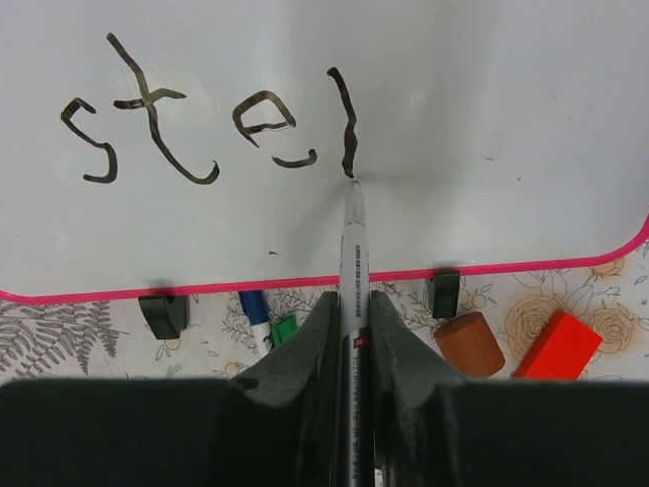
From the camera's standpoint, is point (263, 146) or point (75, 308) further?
point (75, 308)

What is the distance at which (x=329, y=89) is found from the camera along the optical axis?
16.3 centimetres

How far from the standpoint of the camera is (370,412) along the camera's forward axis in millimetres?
103

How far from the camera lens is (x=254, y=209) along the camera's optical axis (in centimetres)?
20.3

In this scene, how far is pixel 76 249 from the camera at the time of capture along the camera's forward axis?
0.222m

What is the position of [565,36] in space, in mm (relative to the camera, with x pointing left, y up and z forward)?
(-83, 72, 145)

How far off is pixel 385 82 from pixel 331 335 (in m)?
0.100

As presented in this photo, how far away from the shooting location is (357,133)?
17.5 centimetres

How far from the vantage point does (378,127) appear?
0.566 ft

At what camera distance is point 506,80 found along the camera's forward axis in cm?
15.7

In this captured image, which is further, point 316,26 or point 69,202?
point 69,202

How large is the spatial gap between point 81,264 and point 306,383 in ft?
0.642

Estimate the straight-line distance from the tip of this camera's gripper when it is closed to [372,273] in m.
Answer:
0.081

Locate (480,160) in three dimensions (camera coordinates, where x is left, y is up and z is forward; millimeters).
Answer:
(-66, 35, 181)

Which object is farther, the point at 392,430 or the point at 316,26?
the point at 316,26

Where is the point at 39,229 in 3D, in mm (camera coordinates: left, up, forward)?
(133, 6, 214)

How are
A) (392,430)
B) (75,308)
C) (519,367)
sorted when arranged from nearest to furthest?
1. (392,430)
2. (519,367)
3. (75,308)

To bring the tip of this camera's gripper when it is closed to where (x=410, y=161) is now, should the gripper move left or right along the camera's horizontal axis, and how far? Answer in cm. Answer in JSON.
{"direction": "right", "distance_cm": 2.6}

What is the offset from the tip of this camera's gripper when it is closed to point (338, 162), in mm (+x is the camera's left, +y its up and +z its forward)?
(4, 54, 36)

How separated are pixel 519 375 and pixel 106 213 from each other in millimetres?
228

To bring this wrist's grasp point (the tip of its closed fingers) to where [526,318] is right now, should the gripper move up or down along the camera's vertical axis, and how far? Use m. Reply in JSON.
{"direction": "down", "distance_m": 0.023}

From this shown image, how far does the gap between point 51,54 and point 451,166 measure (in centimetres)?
15.4

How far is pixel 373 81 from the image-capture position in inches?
6.30

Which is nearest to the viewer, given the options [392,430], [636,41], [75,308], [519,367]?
[392,430]

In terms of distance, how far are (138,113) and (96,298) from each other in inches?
4.76

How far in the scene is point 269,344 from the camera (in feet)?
0.821

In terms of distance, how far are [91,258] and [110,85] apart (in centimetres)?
9.6
